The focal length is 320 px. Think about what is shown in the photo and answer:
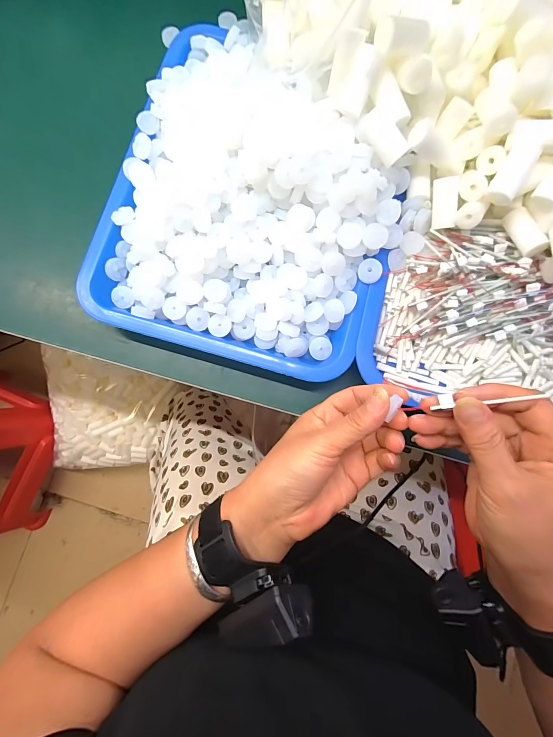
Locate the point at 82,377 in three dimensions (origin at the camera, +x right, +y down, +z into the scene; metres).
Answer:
(-0.497, 0.024, 0.816)

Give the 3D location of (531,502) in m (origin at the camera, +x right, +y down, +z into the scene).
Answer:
(0.149, 0.078, 0.186)

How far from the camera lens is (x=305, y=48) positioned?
0.271 m

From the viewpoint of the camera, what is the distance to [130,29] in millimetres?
407

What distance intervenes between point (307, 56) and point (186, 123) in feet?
0.391

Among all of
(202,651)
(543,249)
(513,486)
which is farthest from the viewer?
(543,249)

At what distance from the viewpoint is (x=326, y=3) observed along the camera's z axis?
25.9 cm

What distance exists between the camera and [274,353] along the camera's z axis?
306mm

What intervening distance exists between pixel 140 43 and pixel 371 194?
402mm

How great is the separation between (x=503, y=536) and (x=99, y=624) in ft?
0.903

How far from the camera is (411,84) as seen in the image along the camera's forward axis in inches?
9.66

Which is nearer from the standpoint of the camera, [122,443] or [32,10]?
[32,10]

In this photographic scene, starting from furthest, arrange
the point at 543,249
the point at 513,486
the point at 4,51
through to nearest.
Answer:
the point at 4,51 > the point at 543,249 > the point at 513,486

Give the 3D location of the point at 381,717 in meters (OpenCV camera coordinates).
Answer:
(0.065, 0.216, 0.197)

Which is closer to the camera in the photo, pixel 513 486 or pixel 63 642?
pixel 513 486

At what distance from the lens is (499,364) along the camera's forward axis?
291 mm

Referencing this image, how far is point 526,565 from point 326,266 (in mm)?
250

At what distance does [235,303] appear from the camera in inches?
11.70

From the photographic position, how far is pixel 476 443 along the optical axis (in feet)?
0.651

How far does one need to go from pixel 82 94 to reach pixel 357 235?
403 millimetres

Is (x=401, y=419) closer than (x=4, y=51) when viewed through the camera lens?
Yes

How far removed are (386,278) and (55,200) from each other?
383 millimetres

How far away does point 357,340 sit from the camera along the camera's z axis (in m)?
0.285
